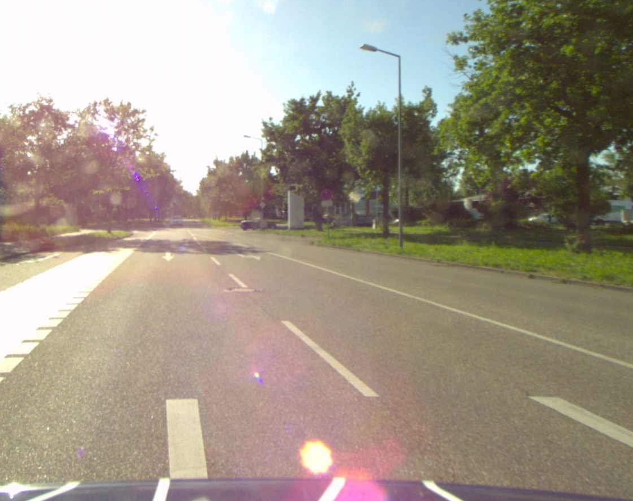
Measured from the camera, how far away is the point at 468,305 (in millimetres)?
10927

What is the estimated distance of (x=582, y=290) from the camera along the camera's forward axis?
14.2 metres

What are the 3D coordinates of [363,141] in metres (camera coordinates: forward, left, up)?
(27.47, -1.98, 5.52)

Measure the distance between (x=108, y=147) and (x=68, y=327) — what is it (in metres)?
31.7

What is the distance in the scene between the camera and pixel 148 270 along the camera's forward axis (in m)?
15.1

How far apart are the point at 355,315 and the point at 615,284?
24.5 ft

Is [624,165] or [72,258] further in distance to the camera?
[72,258]

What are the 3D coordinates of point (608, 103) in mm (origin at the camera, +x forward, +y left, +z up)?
(13634, -6057, 3304)

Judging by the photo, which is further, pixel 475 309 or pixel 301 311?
pixel 475 309

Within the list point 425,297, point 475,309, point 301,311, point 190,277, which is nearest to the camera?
point 301,311

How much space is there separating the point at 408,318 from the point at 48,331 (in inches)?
224

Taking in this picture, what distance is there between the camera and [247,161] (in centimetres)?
7351

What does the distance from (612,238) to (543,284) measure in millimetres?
14195

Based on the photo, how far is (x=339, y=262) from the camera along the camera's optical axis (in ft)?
63.0

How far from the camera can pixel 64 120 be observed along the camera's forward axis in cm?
3810

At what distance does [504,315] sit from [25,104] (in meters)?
43.8

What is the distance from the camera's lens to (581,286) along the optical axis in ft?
46.9

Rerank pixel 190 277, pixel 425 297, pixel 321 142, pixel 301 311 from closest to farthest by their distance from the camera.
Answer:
pixel 301 311 < pixel 425 297 < pixel 190 277 < pixel 321 142

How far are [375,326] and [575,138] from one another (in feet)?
32.8

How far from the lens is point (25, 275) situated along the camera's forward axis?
13.5 meters

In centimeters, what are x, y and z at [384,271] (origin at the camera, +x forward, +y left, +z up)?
(1673, -173, -61)

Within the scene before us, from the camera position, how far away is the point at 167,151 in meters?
39.8

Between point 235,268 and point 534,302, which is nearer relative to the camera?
point 534,302
